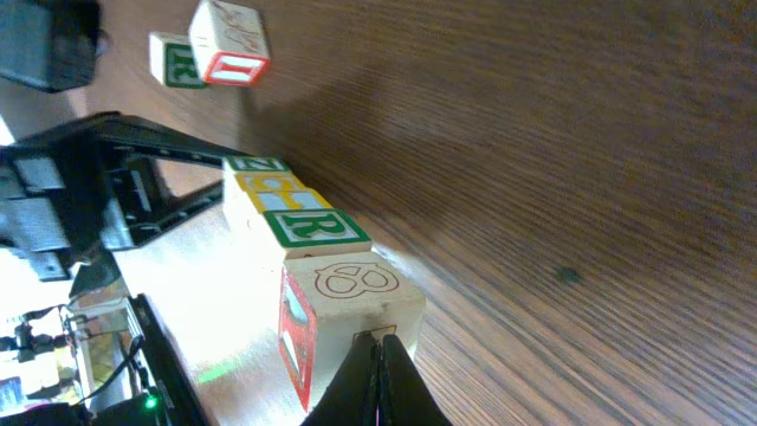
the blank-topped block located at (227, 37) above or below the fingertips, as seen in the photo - above
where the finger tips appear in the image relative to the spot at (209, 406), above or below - above
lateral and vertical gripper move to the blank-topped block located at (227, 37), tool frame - 8cm to the left, 7cm up
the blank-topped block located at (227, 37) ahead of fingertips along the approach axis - 14cm
